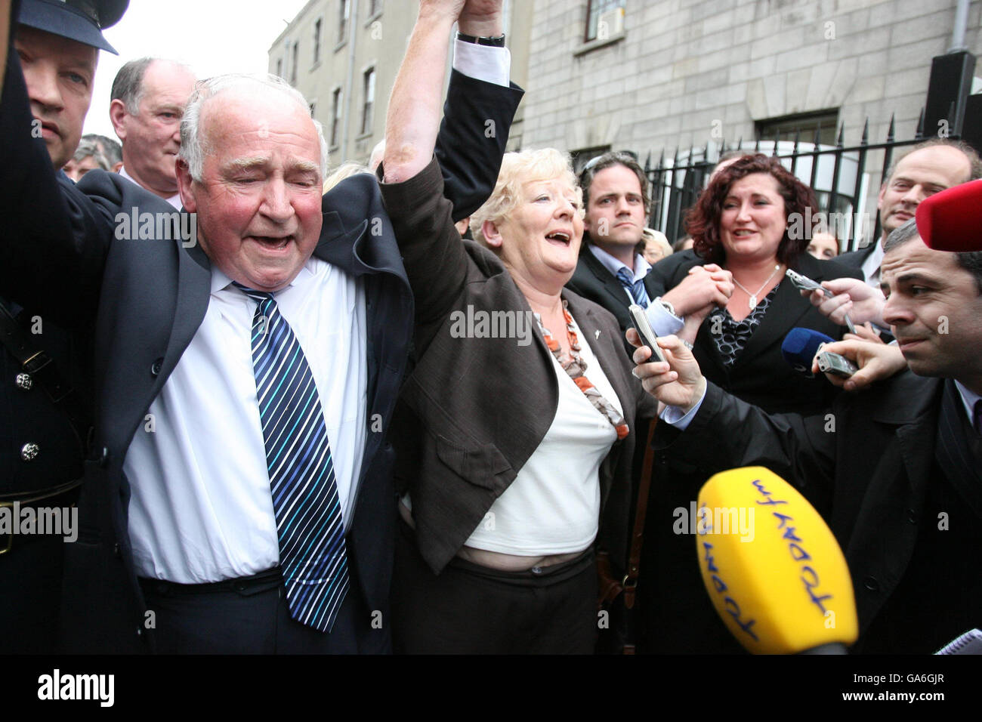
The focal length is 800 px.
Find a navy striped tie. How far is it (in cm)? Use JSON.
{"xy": [300, 469], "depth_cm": 110.9}
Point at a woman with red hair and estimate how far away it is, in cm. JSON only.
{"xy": [733, 362], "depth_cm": 171.9}
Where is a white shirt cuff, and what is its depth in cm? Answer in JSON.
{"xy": [482, 62], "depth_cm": 128.7}
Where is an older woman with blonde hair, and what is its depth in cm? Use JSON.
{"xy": [507, 424], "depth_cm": 131.9}
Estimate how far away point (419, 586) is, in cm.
135.0
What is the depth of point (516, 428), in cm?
131.6
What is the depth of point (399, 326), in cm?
120.8
